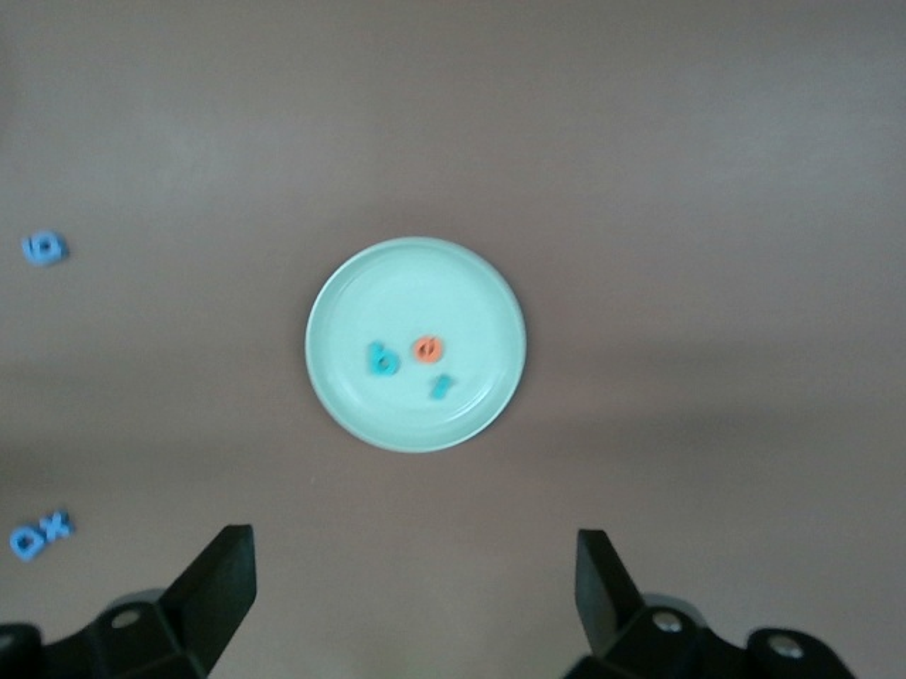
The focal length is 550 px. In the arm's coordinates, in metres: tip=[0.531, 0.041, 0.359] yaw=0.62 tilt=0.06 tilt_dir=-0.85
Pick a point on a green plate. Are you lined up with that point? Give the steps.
Green plate: pixel (340, 304)
Spot straight below the gripper: (438, 338)
Gap right in the image ≈ -0.089 m
Gap up in the image ≈ 0.034 m
Image right, in the arm's axes = (cos(yaw), sin(yaw)) = (cos(0.62), sin(0.62)) = (0.814, 0.581)
Image up, in the arm's axes = (-sin(yaw), cos(yaw)) = (-0.581, 0.814)
Move = gap right · image right + gap up · image up = -0.089 · (0.814, 0.581) + 0.034 · (-0.581, 0.814) = (-0.092, -0.024) m
Goal = tip + move = (0.531, 0.041) + (-0.092, -0.024) = (0.439, 0.017) m
Distance to move = √((-0.092)² + (-0.024)²) = 0.095 m
Lined up (within 0.02 m)? 0.095 ≥ 0.02, so no
